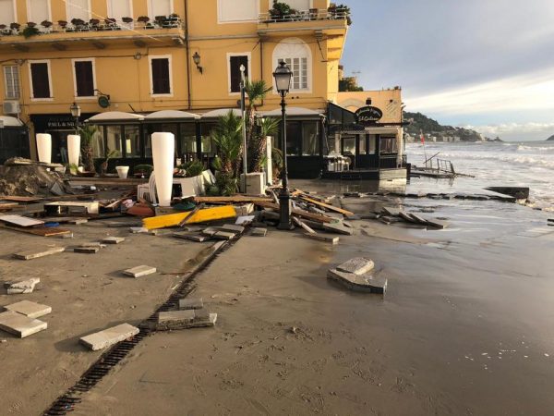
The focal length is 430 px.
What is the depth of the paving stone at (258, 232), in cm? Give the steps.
Opposite edges: (250, 231), (267, 232)
Real size: about 32.6 cm
Apparent size = sqrt((267 - 250)^2 + (232 - 231)^2) = 17 px
Distance from the camera = focal length * real size / apparent size = 430 * 32.6 / 17 = 824.6 cm
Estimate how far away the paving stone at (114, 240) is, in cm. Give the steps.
Opposite edges: (101, 240), (124, 240)
Real size: about 39.6 cm
Apparent size = 124 - 101 = 23 px
Distance from the camera = focal length * real size / apparent size = 430 * 39.6 / 23 = 740.3 cm
